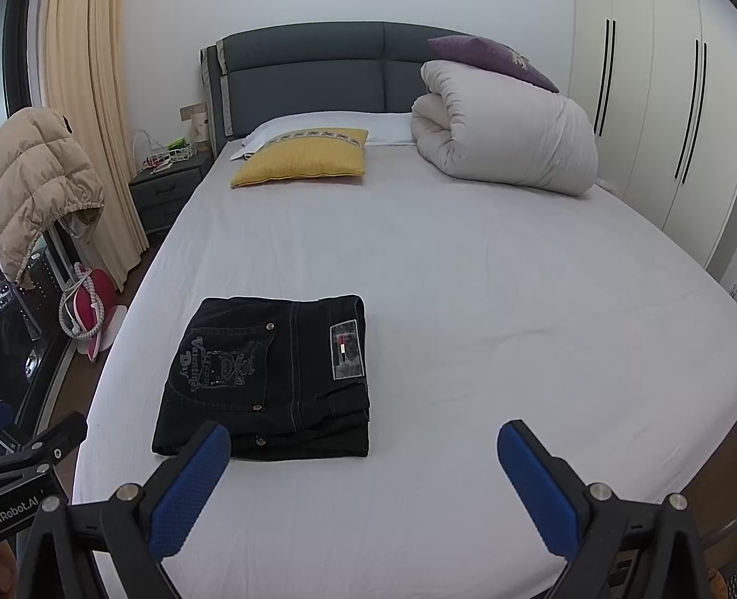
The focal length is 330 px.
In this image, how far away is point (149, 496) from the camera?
0.202 ft

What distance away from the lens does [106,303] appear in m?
1.19

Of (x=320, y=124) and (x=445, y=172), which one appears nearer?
(x=445, y=172)

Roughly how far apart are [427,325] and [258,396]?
0.26m

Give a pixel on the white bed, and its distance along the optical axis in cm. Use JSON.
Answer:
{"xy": [468, 278], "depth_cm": 56.8}

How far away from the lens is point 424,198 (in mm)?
859

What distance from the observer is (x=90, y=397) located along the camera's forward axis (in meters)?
0.98

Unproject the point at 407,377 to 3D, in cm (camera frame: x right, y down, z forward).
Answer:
(4.9, 9.7, 39.8)

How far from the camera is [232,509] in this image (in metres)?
0.26

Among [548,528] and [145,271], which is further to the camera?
[145,271]

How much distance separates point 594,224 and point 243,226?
1.00 metres

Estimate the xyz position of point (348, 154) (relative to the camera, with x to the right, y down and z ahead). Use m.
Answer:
(-0.062, -0.460, 0.960)

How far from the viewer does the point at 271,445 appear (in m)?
0.31

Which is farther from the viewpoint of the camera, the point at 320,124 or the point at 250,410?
the point at 320,124

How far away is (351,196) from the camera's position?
863 millimetres

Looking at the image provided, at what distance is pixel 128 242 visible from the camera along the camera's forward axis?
4.777 feet

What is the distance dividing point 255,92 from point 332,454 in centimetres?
185.5

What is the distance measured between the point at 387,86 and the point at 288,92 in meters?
0.55
